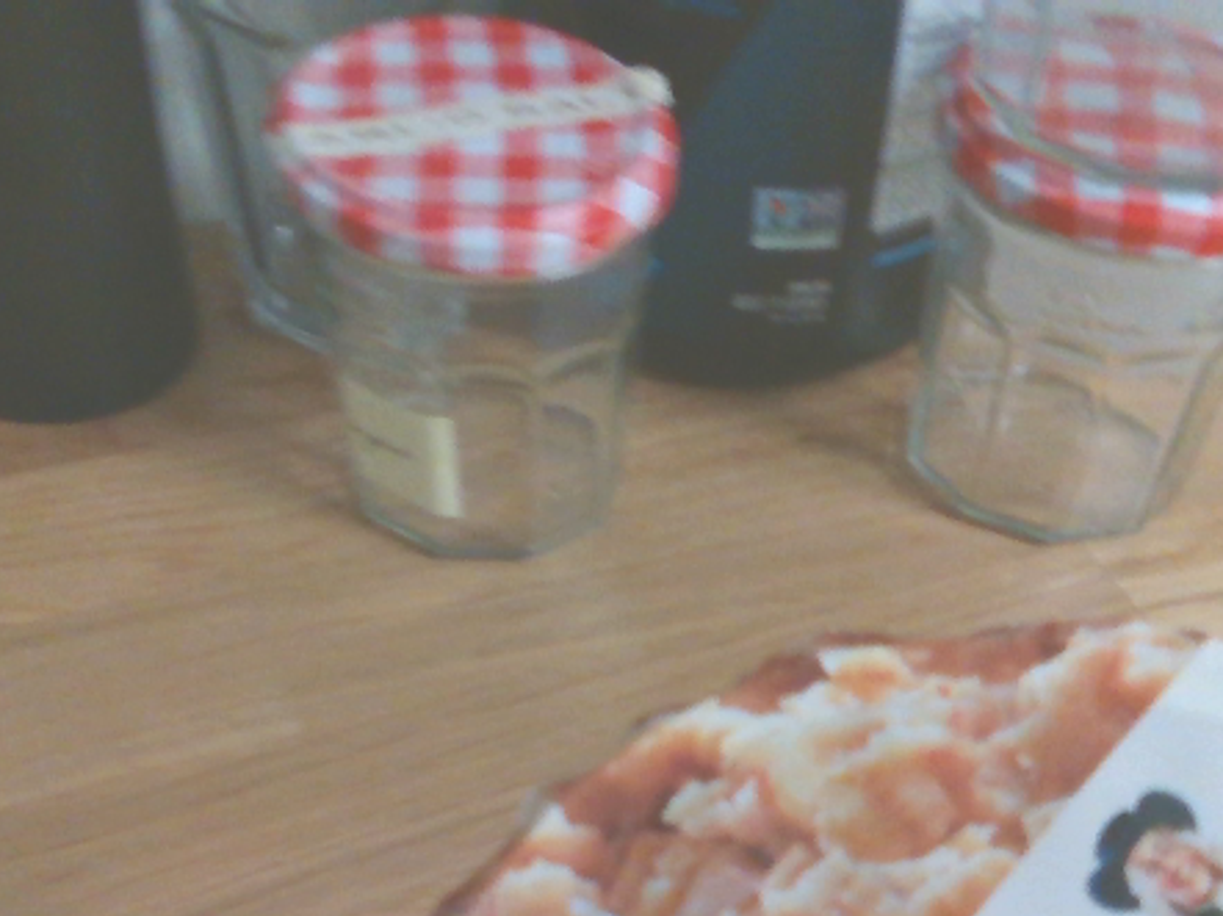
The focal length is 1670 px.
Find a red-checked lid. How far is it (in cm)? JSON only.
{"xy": [457, 145], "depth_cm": 35.9}
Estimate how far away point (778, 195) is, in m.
0.427
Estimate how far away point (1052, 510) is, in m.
0.433
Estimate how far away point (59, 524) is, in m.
0.416
